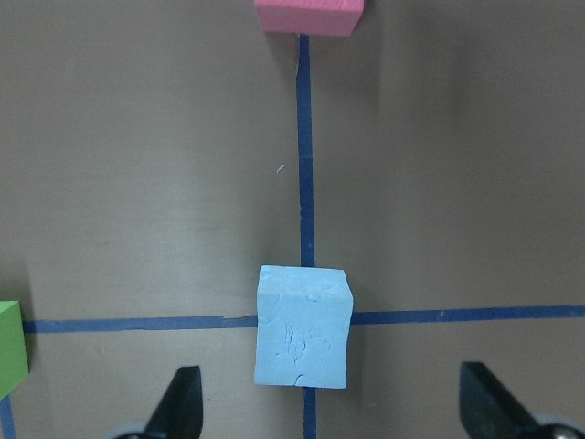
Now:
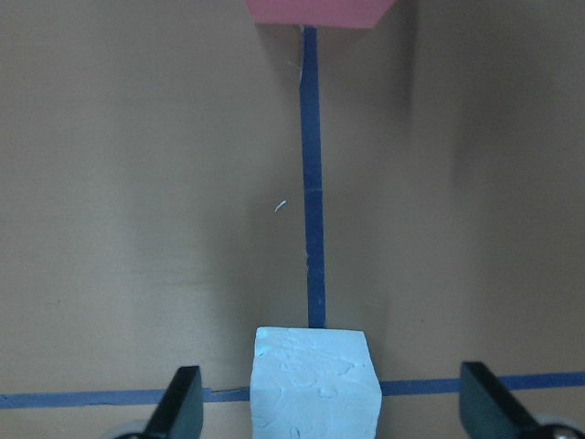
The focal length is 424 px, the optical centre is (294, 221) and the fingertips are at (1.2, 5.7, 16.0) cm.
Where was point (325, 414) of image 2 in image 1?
[312, 314]
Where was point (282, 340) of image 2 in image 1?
[281, 272]
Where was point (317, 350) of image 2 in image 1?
[307, 278]
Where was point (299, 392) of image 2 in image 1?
[292, 297]
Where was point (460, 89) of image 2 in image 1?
[414, 83]
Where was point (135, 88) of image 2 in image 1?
[175, 77]
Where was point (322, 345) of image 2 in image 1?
[311, 275]
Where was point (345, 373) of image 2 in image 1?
[327, 289]
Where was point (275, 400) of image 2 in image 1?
[275, 302]
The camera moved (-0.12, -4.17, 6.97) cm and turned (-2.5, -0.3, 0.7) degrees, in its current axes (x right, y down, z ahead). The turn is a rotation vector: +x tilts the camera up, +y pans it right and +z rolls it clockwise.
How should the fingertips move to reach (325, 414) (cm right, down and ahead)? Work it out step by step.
Same point in image 1: (312, 314)
Lens distortion: small
With the camera's turn undone = (312, 314) rotated by (2.5, 0.3, -0.7) degrees = (315, 295)
Parallax in y = 295 - 414 = -119 px
Pixels from centre = 295 - 221 = 74 px
Depth = (focal length * move down - pixels from centre * move ahead) / parallax = (424 * (-4.17) - 74 * 6.97) / (-119) = (-1768.08 - 515.78) / (-119) = -2283.86 / (-119) = 19.2 cm
Right of the camera = (x - centre x) * depth / focal length = (325 - 294) * 19.2 / 424 = 1.4 cm
Down from the camera = (y - centre y) * depth / focal length = (414 - 221) * 19.2 / 424 = 8.7 cm
From the fingertips = (right, down, depth) - fingertips = (1.4, 8.7, 19.2) - (1.2, 5.7, 16.0) = (0.2, 3.0, 3.2) cm
Is that point where the fingertips would close? no
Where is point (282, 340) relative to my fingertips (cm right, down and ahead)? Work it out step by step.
Same point in image 1: (281, 272)
Lens distortion: small
With the camera's turn undone = (281, 272) rotated by (2.5, 0.3, -0.7) degrees = (284, 253)
Parallax in y = 253 - 340 = -87 px
Pixels from centre = 253 - 221 = 32 px
Depth = (focal length * move down - pixels from centre * move ahead) / parallax = (424 * (-4.17) - 32 * 6.97) / (-87) = (-1768.08 - 223.04) / (-87) = -1991.12 / (-87) = 22.9 cm
Right of the camera = (x - centre x) * depth / focal length = (282 - 294) * 22.9 / 424 = -0.6 cm
Down from the camera = (y - centre y) * depth / focal length = (340 - 221) * 22.9 / 424 = 6.4 cm
From the fingertips = (right, down, depth) - fingertips = (-0.6, 6.4, 22.9) - (1.2, 5.7, 16.0) = (-1.8, 0.7, 6.9) cm
Is that point where the fingertips would close? no
